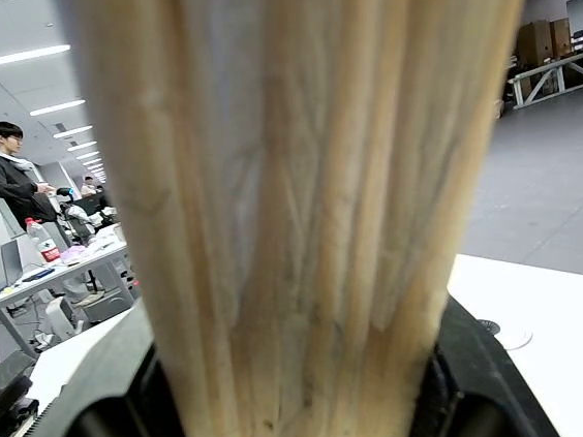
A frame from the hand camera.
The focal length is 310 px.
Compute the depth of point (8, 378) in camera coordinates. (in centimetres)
20.0
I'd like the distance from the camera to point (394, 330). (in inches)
2.2
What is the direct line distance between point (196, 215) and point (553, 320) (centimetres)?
40.5
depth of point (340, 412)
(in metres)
0.061
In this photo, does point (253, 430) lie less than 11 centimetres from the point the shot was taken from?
Yes.
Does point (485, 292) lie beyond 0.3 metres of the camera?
Yes.
